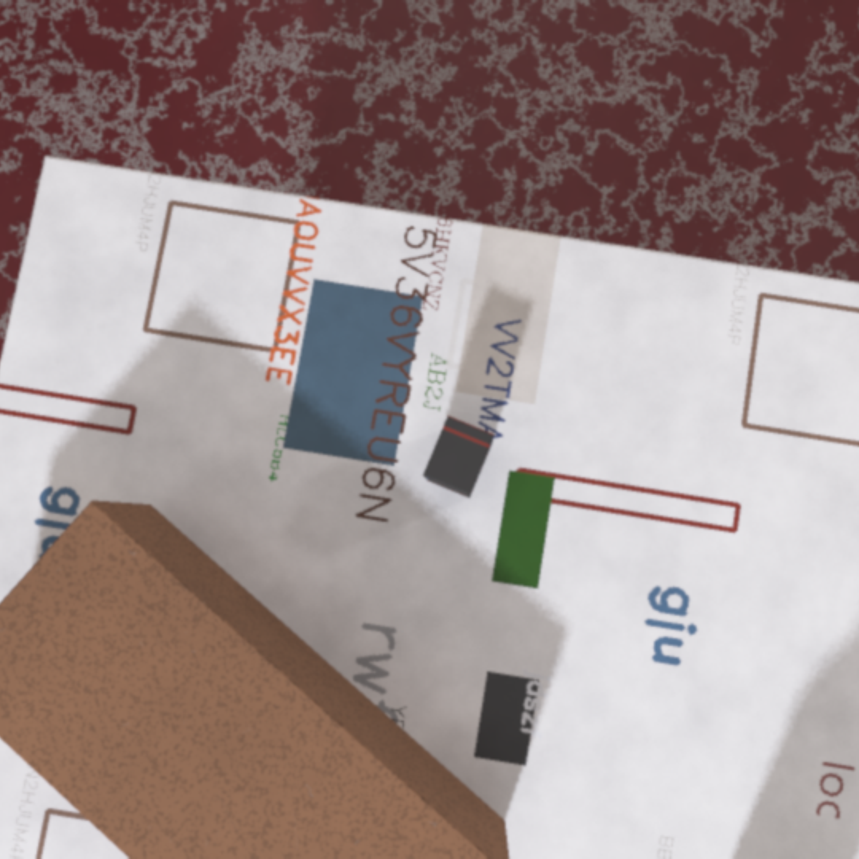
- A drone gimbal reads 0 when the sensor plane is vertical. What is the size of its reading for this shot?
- about 83°
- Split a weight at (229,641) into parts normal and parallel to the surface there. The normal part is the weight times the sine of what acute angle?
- about 89°
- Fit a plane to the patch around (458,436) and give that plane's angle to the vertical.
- about 90°
